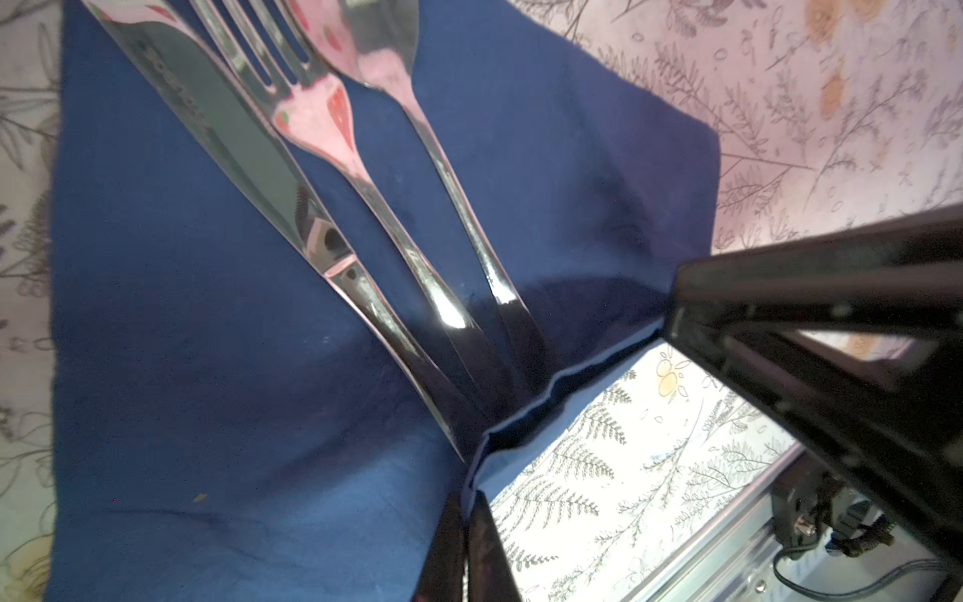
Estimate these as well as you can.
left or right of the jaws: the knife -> Looks like left.
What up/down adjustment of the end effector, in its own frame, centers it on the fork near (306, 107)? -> Shift 9.4 cm up.
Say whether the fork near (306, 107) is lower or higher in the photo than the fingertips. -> The fork near (306, 107) is higher in the photo.
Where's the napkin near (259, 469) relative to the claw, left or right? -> My answer: left.
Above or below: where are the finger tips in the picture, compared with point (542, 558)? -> The finger tips appear above point (542, 558) in the picture.
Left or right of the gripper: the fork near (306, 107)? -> Hmm, left.
